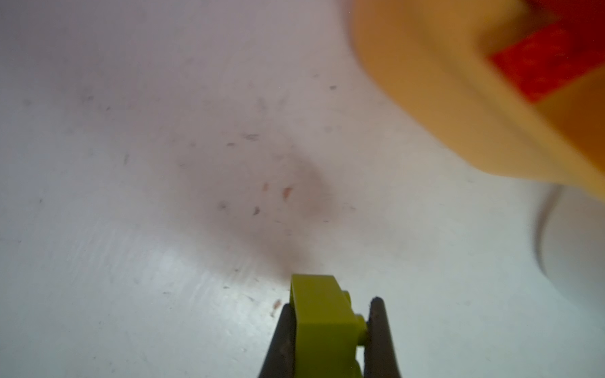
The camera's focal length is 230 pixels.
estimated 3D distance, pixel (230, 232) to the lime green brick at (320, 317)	0.071 meters
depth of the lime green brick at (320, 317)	0.075 meters
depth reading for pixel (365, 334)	0.075 meters
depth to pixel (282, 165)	0.127 meters
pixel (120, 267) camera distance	0.119 meters
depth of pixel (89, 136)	0.112 meters
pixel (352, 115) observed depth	0.129 meters
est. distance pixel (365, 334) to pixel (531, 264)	0.156 meters
